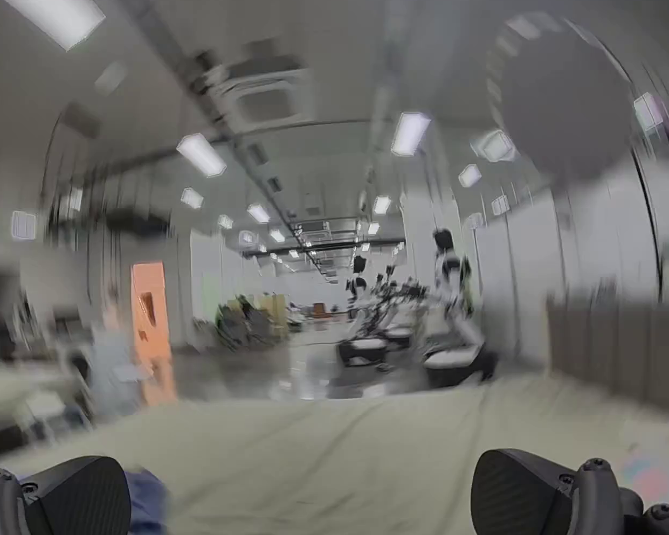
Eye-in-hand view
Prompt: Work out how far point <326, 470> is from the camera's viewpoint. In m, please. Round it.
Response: 0.68m.

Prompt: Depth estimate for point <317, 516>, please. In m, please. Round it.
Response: 0.47m.

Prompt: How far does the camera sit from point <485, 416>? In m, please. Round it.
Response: 0.79m.

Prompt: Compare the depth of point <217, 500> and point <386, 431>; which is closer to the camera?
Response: Point <217, 500>.

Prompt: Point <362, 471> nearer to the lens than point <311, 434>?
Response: Yes.

